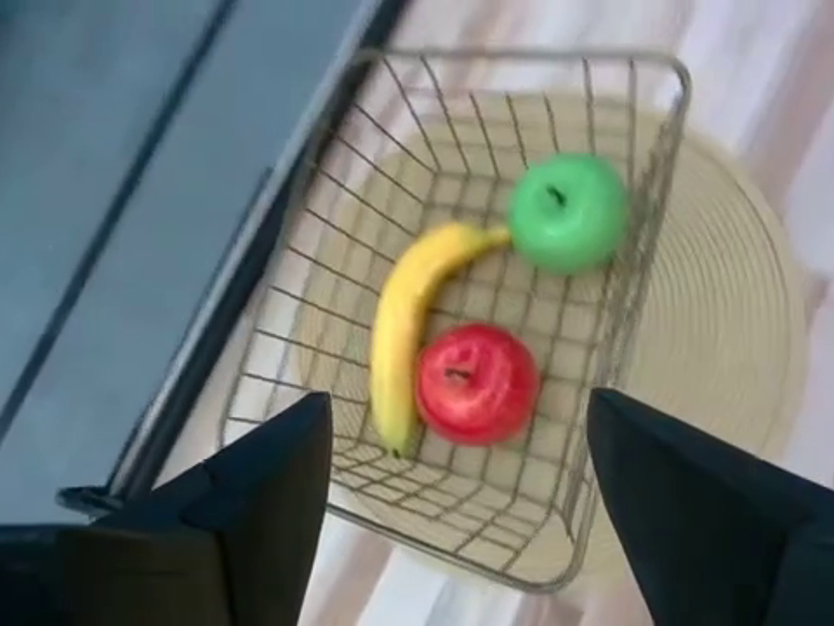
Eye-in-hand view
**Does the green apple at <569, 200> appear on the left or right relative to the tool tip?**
Right, I think.

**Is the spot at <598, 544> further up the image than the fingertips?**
No.

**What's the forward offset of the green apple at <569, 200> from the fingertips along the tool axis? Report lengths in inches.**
Looks like 10.4 inches.

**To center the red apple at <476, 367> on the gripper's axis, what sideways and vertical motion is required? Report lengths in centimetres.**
The gripper should go 3.3 centimetres to the right and 9.3 centimetres down.

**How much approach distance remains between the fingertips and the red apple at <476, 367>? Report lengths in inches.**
About 8.8 inches along the axis.

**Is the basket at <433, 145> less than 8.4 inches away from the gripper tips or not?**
no

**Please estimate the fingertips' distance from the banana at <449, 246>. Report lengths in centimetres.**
It's 31.9 centimetres.

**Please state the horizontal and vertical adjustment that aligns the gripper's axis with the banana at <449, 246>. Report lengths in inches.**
Aligning the claw with the banana at <449, 246> in the tool frame takes 0.8 inches to the right and 1.4 inches down.

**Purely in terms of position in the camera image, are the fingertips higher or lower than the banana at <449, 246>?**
The fingertips are lower in the camera image.

